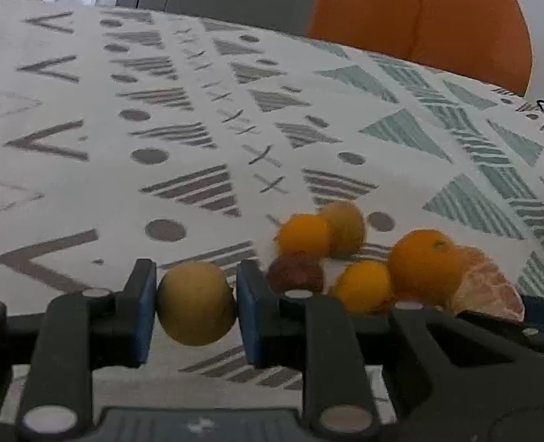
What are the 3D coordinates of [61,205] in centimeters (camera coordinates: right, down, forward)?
(-9.3, -0.6, 21.1)

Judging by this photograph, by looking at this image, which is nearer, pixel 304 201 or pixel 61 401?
pixel 61 401

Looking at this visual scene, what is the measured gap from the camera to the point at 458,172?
1.171 ft

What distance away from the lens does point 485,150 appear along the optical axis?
411 millimetres

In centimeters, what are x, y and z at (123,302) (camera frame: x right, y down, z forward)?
(-3.2, 1.9, 10.8)

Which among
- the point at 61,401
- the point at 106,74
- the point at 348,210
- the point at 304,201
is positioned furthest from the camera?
the point at 106,74

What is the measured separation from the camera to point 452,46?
81.6 centimetres

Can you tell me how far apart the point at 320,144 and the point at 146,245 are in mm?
142

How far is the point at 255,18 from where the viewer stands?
1.66 meters

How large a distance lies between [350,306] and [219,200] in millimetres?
83

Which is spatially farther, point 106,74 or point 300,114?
point 300,114

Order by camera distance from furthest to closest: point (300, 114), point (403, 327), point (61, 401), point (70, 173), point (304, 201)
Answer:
point (300, 114), point (304, 201), point (70, 173), point (403, 327), point (61, 401)

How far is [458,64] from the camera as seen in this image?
0.83 metres

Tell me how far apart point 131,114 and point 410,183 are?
180 mm

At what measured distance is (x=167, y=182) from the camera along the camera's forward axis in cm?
24.4

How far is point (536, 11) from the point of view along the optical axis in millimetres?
1056

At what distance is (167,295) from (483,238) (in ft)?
0.78

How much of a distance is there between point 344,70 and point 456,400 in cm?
41.0

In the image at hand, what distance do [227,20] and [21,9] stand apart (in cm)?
138.4

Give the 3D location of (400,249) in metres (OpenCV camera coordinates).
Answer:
(0.063, 0.015, 0.243)

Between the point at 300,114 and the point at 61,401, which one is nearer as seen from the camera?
the point at 61,401

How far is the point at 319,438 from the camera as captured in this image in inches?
2.49

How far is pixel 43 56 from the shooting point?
11.92 inches
